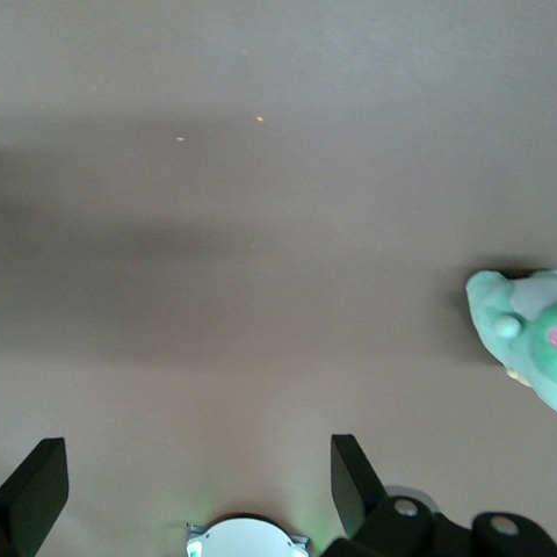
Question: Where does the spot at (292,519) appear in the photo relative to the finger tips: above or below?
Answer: below

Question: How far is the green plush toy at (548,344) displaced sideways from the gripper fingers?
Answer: right by 11.0 inches

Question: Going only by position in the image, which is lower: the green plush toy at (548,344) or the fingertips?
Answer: the fingertips

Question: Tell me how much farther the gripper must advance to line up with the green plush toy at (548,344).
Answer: 8.0 inches

